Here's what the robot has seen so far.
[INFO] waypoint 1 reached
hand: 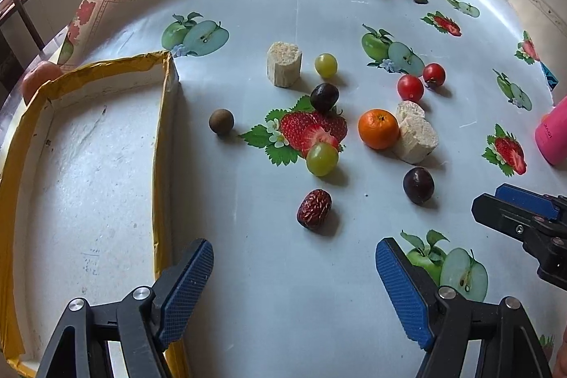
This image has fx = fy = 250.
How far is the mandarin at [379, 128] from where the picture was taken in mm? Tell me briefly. 197 millimeters, roughly.
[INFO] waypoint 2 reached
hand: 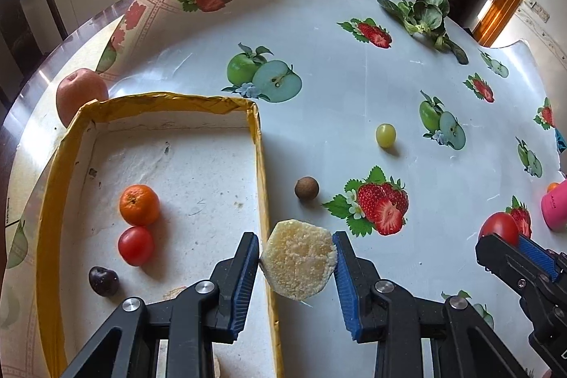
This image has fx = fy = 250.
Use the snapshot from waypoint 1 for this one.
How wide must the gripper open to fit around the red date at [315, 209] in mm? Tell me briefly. Somewhere near 20 millimeters.
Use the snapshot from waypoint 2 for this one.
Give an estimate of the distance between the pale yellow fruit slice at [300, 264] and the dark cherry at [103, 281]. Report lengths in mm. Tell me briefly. Somewhere around 162 millimeters.
